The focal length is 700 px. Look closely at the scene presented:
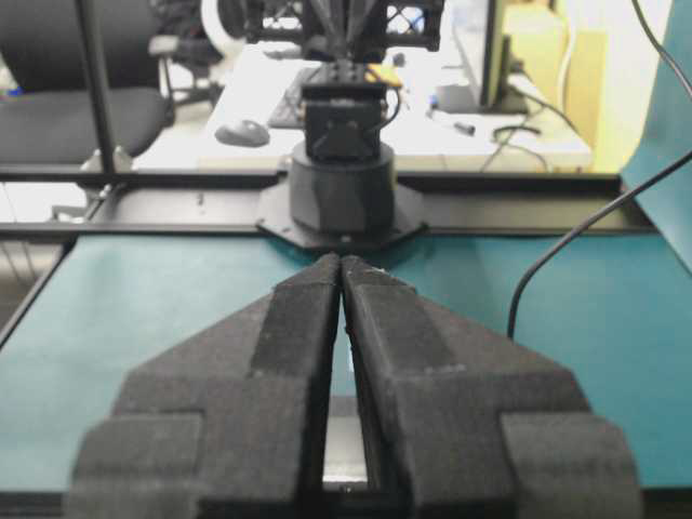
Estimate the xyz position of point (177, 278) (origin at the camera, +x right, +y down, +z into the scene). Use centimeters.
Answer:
(-13.8, 0.8, 59.1)

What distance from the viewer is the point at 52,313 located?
1.781ft

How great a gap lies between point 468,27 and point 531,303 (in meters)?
0.71

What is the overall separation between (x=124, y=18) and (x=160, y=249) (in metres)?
1.29

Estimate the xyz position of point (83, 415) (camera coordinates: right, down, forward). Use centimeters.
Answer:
(-16.5, 9.4, 44.8)

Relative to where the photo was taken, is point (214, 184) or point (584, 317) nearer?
point (584, 317)

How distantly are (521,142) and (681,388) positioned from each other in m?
0.64

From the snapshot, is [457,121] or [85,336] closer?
[85,336]

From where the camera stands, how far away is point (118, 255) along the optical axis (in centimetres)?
61.9

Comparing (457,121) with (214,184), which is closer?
(214,184)

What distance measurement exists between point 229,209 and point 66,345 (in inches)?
9.69

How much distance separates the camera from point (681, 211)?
23.82 inches

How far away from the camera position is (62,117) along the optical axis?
5.443 feet

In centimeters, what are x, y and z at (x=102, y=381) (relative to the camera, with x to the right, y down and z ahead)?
(-16.3, 7.6, 47.6)

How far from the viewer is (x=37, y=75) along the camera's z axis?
1.75 m

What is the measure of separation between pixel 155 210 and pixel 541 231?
37.8 cm

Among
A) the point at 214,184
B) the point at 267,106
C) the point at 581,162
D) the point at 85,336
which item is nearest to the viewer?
the point at 85,336

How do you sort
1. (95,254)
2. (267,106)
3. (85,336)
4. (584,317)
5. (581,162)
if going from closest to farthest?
(85,336)
(584,317)
(95,254)
(581,162)
(267,106)

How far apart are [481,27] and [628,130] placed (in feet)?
2.14

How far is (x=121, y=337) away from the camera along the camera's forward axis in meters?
0.52

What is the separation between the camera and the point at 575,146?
1.07m

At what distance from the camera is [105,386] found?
1.548 feet

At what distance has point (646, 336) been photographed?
54.4 cm
